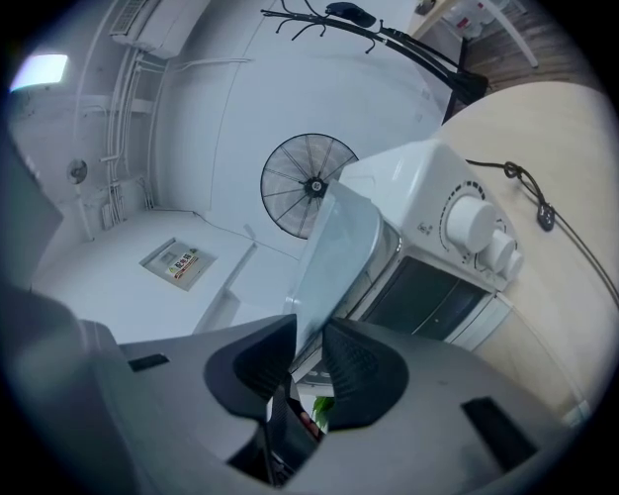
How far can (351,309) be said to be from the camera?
0.386 feet

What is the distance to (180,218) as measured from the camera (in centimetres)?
145.7

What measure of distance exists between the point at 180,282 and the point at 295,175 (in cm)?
119.9

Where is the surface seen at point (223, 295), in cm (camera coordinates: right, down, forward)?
(-71.4, 40.8, 112.0)

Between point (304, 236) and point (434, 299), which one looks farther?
point (304, 236)

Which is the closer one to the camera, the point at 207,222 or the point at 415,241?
the point at 415,241

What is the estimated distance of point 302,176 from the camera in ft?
3.244

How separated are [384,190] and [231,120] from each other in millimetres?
1692

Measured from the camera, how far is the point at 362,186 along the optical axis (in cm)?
15.9

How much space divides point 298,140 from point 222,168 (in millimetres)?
950

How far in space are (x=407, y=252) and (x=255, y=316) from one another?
126.8 centimetres

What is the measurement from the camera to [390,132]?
3.448ft

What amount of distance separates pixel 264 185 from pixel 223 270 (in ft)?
2.573

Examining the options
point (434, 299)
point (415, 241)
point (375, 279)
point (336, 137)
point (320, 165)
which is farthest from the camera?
point (336, 137)

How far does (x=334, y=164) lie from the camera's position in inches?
37.26

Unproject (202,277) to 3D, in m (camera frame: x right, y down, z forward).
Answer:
(-0.852, 0.248, 1.025)

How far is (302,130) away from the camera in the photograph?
3.617ft

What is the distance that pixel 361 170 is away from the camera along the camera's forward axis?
0.185 metres

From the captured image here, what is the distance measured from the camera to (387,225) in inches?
3.97

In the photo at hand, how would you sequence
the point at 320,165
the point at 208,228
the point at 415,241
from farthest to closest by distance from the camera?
the point at 208,228 → the point at 320,165 → the point at 415,241

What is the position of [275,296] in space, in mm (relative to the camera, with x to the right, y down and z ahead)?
(-293, 425, 1238)

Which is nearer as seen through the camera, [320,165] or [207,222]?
[320,165]

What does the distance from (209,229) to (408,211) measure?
1887mm
